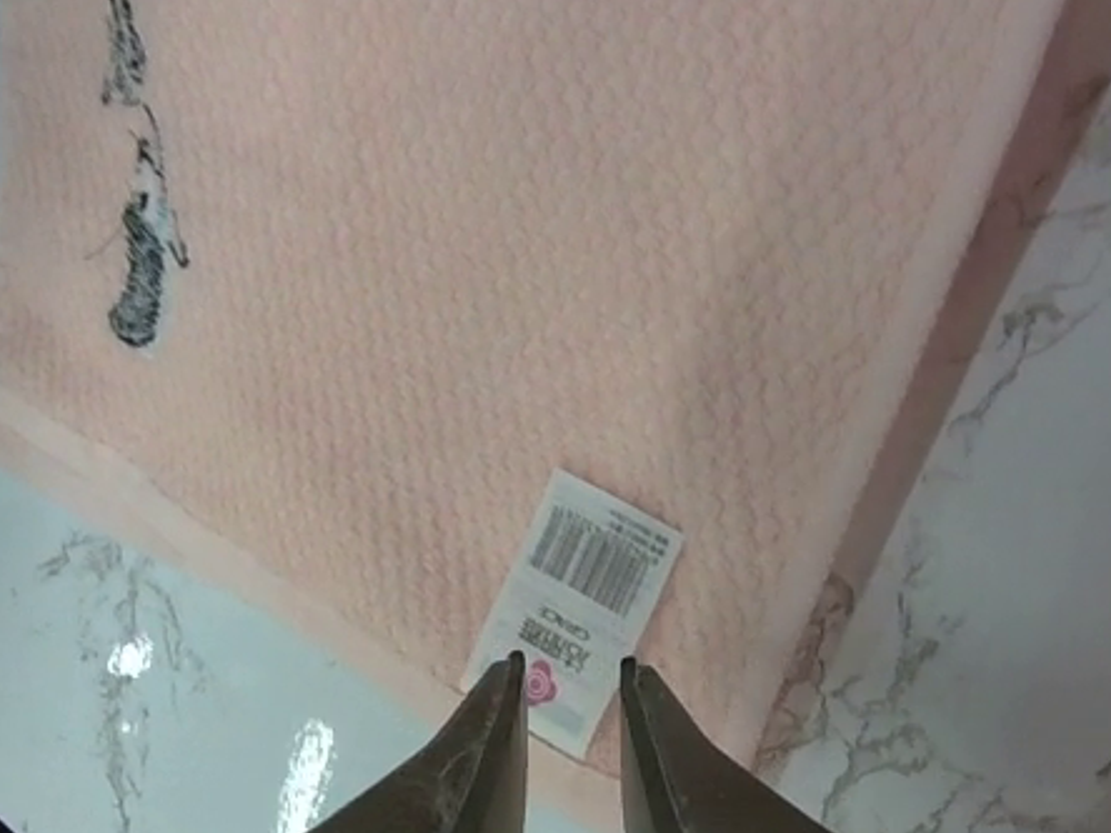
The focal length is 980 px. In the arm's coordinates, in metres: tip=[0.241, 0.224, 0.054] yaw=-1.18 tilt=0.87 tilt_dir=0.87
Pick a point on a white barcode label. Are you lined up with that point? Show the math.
White barcode label: at (584, 584)
Where the gripper would land if lowered straight down: (687, 631)
Offset right in the image ≈ -0.023 m
Offset up in the image ≈ 0.008 m
Image right, in the arm's axes = (cos(yaw), sin(yaw)) = (cos(-1.18), sin(-1.18)) = (0.381, -0.925)
Image up, in the arm's axes = (-sin(yaw), cos(yaw)) = (0.925, 0.381)
Move = offset right * image right + offset up * image up = -0.023 * (0.381, -0.925) + 0.008 * (0.925, 0.381) = (-0.001, 0.024) m
Goal = tip + move = (0.241, 0.224) + (-0.001, 0.024) = (0.240, 0.248) m
Length of the move = sqrt((-0.001)^2 + 0.024^2) = 0.024 m
Lined up (within 0.02 m)? 0.024 >= 0.02, so no
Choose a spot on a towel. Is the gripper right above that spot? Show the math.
Towel: at (374, 241)
Where the gripper would land if lowered straight down: (687, 631)
Offset right in the image ≈ -0.073 m
Offset up in the image ≈ 0.081 m
Image right, in the arm's axes = (cos(yaw), sin(yaw)) = (cos(-1.18), sin(-1.18)) = (0.381, -0.925)
Image up, in the arm's axes = (-sin(yaw), cos(yaw)) = (0.925, 0.381)
Move = offset right * image right + offset up * image up = -0.073 * (0.381, -0.925) + 0.081 * (0.925, 0.381) = (0.047, 0.098) m
Goal = tip + move = (0.241, 0.224) + (0.047, 0.098) = (0.288, 0.322) m
Length of the move = sqrt(0.047^2 + 0.098^2) = 0.109 m
Lined up (within 0.02 m)? 0.109 >= 0.02, so no
